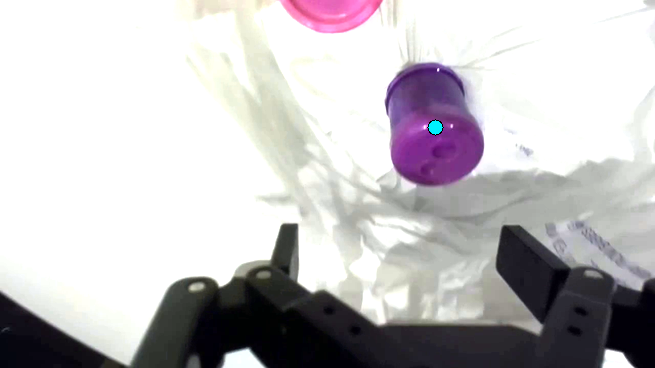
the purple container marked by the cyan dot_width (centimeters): 4.1
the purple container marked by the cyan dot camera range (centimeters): 17.8
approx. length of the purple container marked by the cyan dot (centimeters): 6.9
